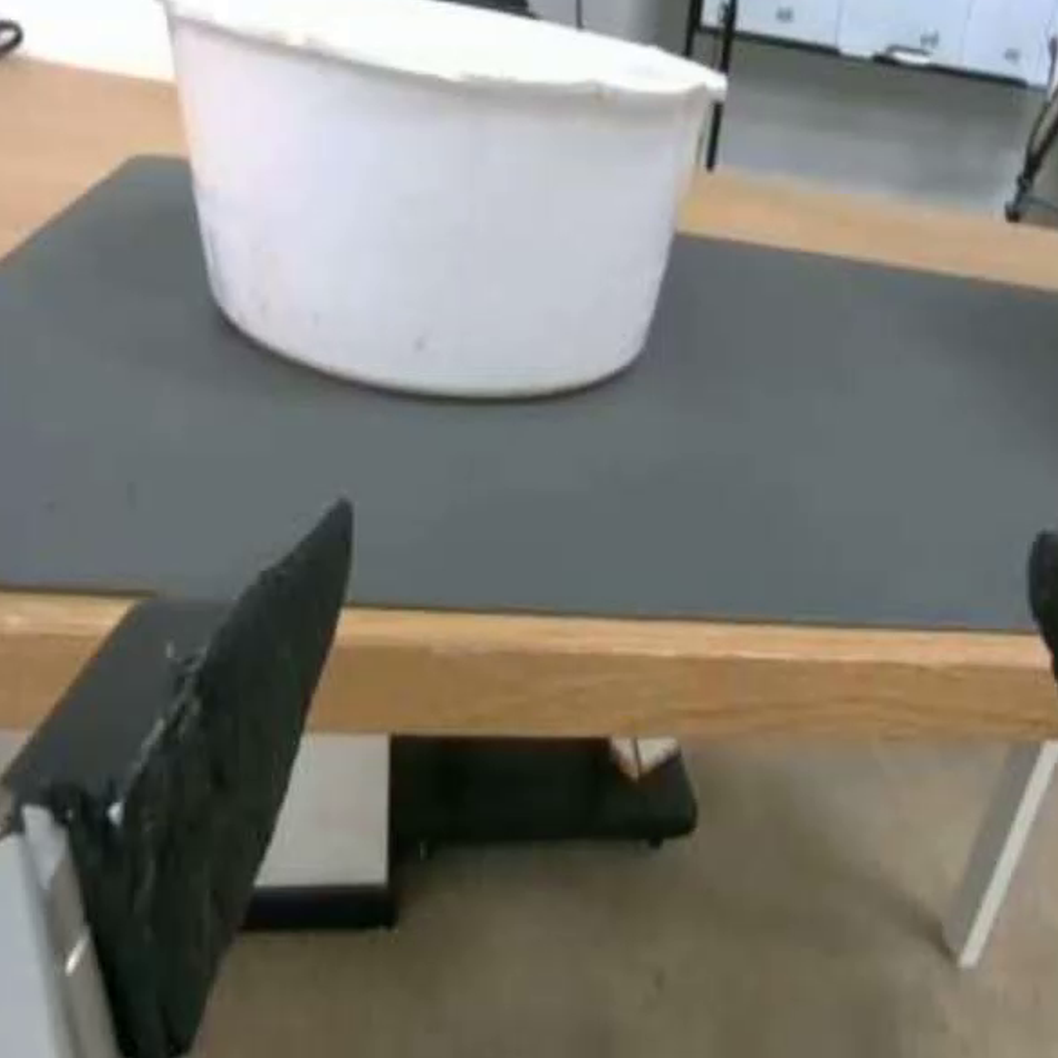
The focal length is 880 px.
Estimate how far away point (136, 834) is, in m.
0.077
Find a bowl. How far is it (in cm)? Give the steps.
Position in the image: (430, 203)
Endpoints: (184, 123), (667, 260)
Span in pixels = sqrt((667 - 184)^2 + (260 - 123)^2) = 502 px
Actual span ≈ 18.9 cm
Distance from the camera = focal length * actual span / span in pixels = 880 * 18.9 / 502 = 33.1 cm
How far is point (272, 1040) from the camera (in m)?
1.012
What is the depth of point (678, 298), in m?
0.502
